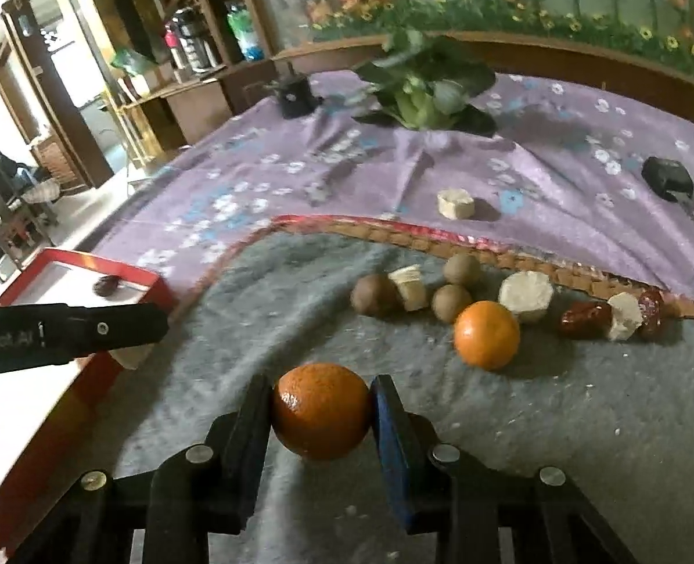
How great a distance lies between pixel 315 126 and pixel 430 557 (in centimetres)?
46.7

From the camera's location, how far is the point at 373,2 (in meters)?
0.987

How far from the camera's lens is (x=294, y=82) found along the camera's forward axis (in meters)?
0.465

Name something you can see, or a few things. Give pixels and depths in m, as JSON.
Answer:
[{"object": "orange", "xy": [320, 410], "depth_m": 0.103}]

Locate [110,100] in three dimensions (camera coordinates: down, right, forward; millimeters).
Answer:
(-1110, -1378, 1590)

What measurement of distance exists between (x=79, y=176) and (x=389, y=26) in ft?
11.436

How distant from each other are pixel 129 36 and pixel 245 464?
7.640ft

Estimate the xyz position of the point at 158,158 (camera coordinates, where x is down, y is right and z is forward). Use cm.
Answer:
(-60.0, -88.3, 146.8)

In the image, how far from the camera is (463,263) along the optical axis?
7.53 inches

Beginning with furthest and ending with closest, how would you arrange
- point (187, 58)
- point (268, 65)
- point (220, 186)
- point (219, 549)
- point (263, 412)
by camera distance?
point (187, 58) → point (268, 65) → point (220, 186) → point (219, 549) → point (263, 412)

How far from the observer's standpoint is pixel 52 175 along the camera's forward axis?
297.9 centimetres

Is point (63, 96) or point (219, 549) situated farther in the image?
point (63, 96)

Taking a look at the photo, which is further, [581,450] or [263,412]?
[581,450]

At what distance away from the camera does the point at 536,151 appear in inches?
12.00

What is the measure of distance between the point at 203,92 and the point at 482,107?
4.490 feet

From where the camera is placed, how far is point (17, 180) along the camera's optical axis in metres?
1.946

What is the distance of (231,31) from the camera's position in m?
1.231

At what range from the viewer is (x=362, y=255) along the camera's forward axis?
0.237m
